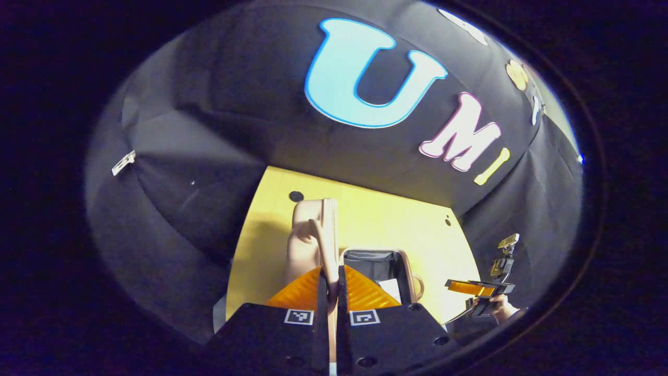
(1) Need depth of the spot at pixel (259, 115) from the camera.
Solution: About 0.39 m.
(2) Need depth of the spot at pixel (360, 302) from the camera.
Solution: About 0.08 m.
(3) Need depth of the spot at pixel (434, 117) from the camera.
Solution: About 0.40 m.
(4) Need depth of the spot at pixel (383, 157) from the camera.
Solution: About 0.54 m.
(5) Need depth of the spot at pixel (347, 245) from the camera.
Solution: About 0.50 m.
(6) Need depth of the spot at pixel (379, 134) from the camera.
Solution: About 0.46 m.
